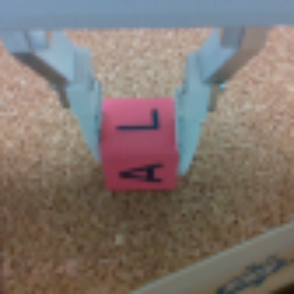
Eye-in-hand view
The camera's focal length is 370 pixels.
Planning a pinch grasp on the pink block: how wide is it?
It measures about 1.3 inches.
